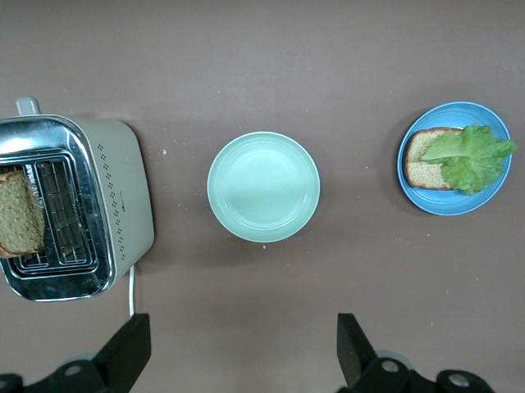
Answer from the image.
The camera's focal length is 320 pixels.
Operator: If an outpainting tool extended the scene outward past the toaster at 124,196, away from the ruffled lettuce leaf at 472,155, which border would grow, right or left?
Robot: Left
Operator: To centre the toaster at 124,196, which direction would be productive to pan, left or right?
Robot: Left
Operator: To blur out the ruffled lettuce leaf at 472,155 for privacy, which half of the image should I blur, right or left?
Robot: Right
